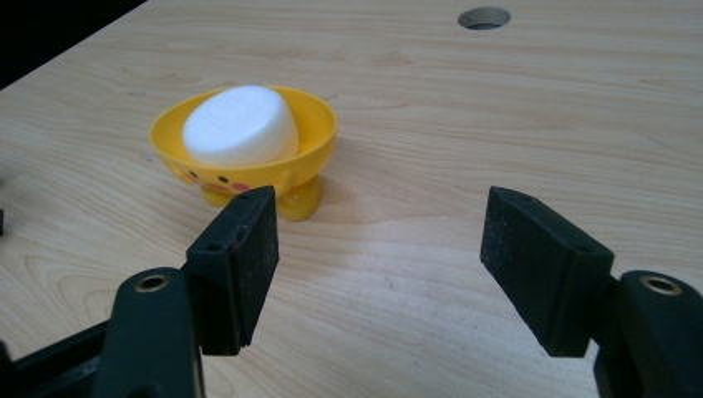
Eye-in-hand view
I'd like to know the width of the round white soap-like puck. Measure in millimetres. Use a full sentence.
In reality, the round white soap-like puck is 63 mm wide.
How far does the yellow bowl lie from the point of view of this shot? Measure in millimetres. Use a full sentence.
Looking through the camera, the yellow bowl is about 191 mm away.
